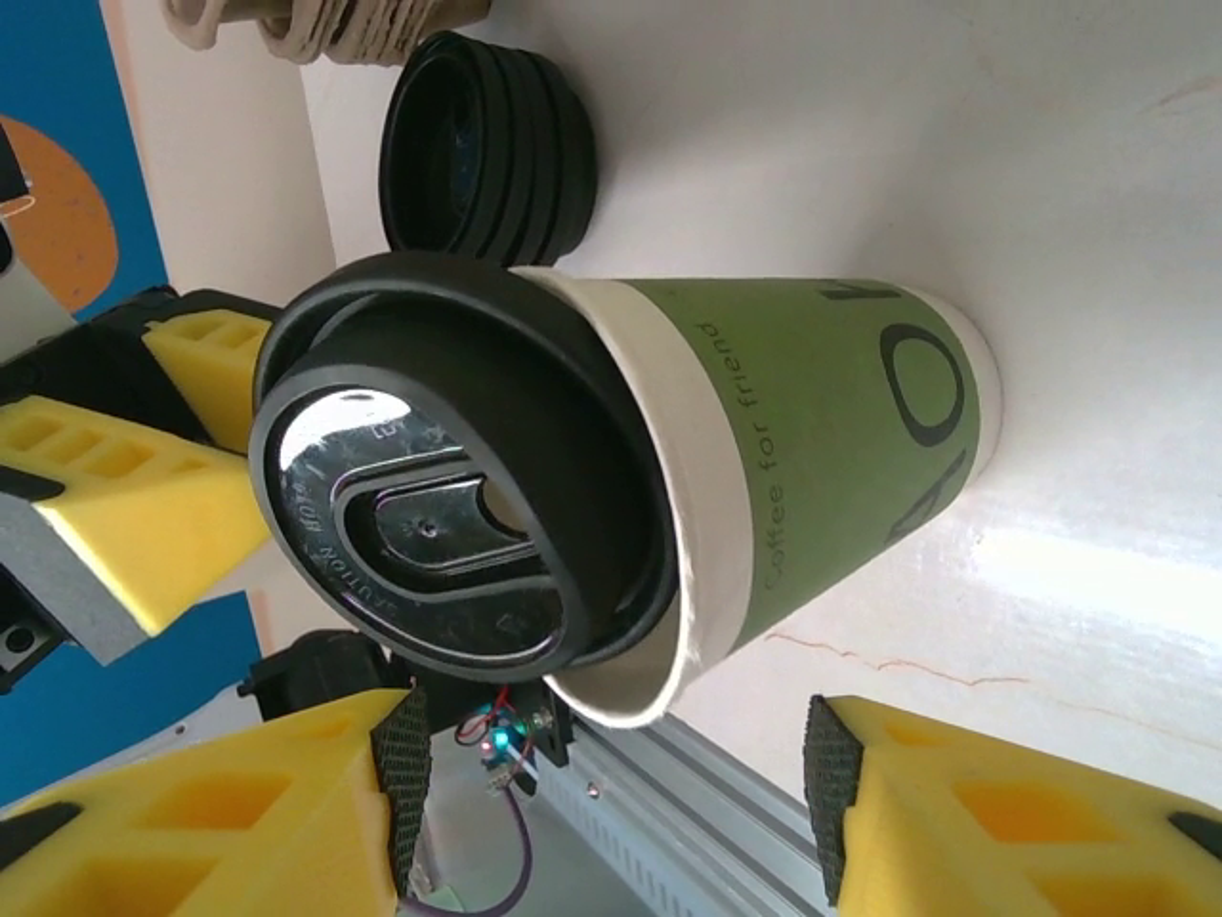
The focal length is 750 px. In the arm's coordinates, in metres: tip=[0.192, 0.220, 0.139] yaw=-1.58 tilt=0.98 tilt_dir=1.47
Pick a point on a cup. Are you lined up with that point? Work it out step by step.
Cup: at (821, 411)
Where the gripper would land, going straight down: (1117, 490)
Offset right in the picture ≈ -0.020 m
Offset up in the picture ≈ 0.026 m
Picture right, in the arm's axes = (cos(yaw), sin(yaw)) = (cos(-1.58), sin(-1.58)) = (-0.009, -1.000)
Picture up, in the arm's axes = (-sin(yaw), cos(yaw)) = (1.000, -0.009)
Move = offset right × picture right + offset up × picture up = -0.020 × (-0.009, -1.000) + 0.026 × (1.000, -0.009) = (0.026, 0.020) m
New position = tip + move = (0.192, 0.220) + (0.026, 0.020) = (0.218, 0.240) m
Length of the move = √(0.026² + 0.020²) = 0.033 m
Lined up (within 0.02 m)? 0.033 ≥ 0.02, so no
